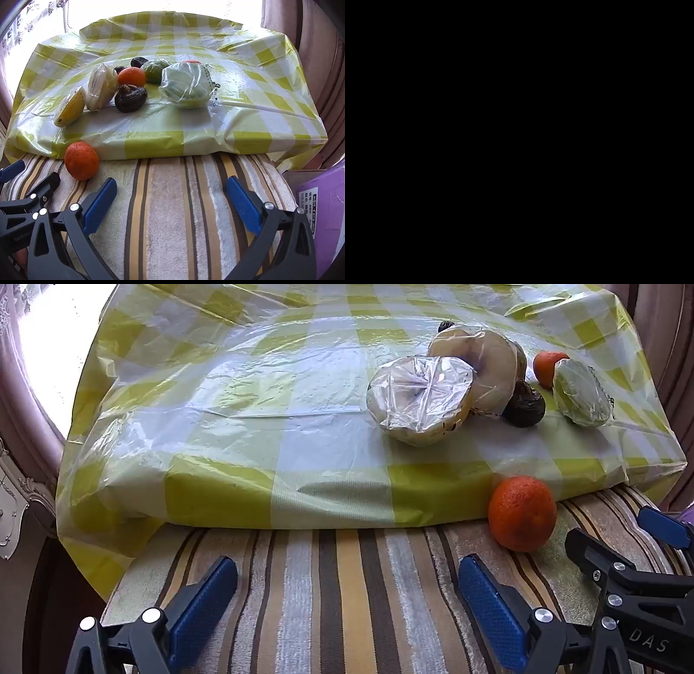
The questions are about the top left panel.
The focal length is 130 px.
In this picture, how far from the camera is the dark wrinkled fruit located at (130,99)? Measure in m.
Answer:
0.138 meters.
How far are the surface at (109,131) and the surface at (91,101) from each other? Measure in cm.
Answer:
4.7 centimeters.
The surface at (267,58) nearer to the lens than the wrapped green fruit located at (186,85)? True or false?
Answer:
False.
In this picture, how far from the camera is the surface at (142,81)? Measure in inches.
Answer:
6.5 inches.
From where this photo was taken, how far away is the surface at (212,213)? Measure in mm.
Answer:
86 millimeters.
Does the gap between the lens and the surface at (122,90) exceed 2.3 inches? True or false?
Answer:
True.
